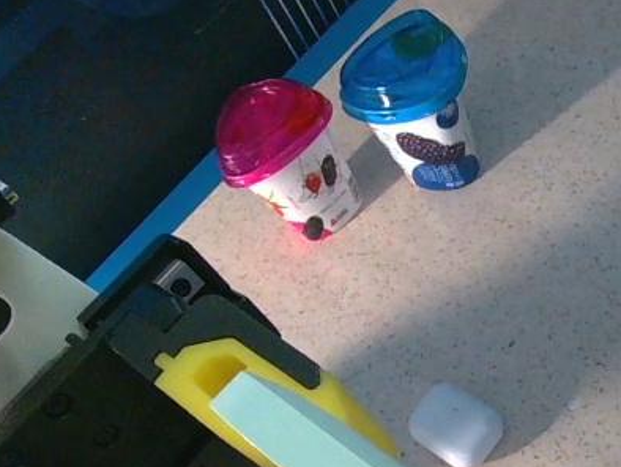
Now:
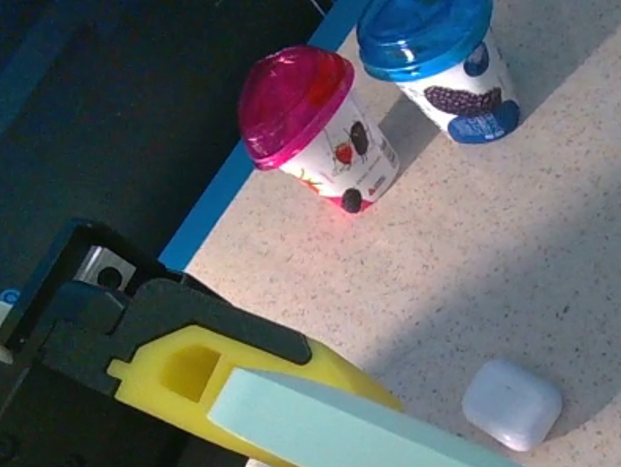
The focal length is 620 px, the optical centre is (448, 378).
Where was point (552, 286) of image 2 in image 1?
[499, 323]
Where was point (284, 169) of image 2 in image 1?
[253, 189]
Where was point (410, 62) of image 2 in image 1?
[387, 107]
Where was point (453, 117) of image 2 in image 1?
[419, 163]
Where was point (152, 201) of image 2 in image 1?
[103, 207]
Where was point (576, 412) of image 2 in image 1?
[515, 437]
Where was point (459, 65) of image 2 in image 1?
[432, 116]
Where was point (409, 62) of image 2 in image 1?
[385, 107]
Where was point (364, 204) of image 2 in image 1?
[325, 233]
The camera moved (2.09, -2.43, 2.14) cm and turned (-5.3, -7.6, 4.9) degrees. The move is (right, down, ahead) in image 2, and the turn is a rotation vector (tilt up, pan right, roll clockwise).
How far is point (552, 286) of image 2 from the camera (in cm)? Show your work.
In image 1: (499, 323)
Lens distortion: small
Corrected for the turn = (499, 323) rotated by (5.3, 7.6, -4.9) degrees = (577, 255)
Parallax in y = 255 - 286 = -31 px
Pixels from centre = 255 - 378 = -123 px
Depth = (focal length * move down - pixels from centre * move ahead) / parallax = (620 * (-2.43) - (-123) * 2.14) / (-31) = (-1506.6 - (-263.22)) / (-31) = -1243.38 / (-31) = 40.1 cm
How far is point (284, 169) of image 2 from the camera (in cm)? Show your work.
In image 1: (253, 189)
Lens distortion: small
Corrected for the turn = (253, 189) rotated by (5.3, 7.6, -4.9) degrees = (318, 146)
Parallax in x = 318 - 284 = 34 px
Pixels from centre = 318 - 448 = -130 px
Depth = (focal length * move right - pixels from centre * move ahead) / parallax = (620 * 2.09 - (-130) * 2.14) / 34 = (1295.8 - (-278.2)) / 34 = 1574 / 34 = 46.3 cm
